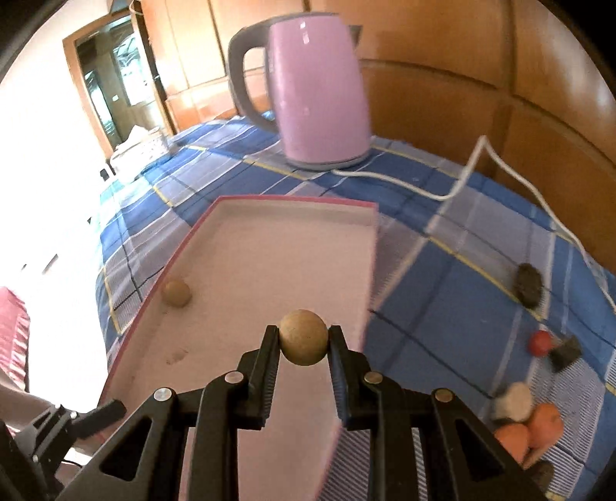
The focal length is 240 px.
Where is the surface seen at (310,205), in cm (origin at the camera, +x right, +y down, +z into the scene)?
(0.8, -6.8, 24.7)

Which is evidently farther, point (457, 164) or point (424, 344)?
point (457, 164)

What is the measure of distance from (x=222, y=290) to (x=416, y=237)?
0.671 feet

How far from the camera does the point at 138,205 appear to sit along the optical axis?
1.300 ft

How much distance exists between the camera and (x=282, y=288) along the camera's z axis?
21.0 centimetres

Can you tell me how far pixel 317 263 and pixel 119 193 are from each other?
0.612m

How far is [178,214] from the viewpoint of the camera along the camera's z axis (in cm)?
32.9

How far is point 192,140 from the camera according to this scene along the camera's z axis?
0.609 meters

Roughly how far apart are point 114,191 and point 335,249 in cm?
68.0

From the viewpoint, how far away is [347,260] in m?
0.216

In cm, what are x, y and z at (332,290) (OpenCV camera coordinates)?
(2.5, 1.8, 19.9)

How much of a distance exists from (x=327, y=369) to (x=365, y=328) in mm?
45

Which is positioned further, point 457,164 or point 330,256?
point 457,164

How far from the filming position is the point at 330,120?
271 millimetres

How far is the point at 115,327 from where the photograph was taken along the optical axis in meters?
0.210

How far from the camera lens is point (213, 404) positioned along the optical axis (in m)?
0.063

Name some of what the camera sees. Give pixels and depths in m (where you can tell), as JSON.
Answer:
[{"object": "pink-rimmed tray", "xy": [369, 246]}, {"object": "pink kettle", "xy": [316, 89], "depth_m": 0.239}]

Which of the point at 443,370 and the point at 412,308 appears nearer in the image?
the point at 443,370
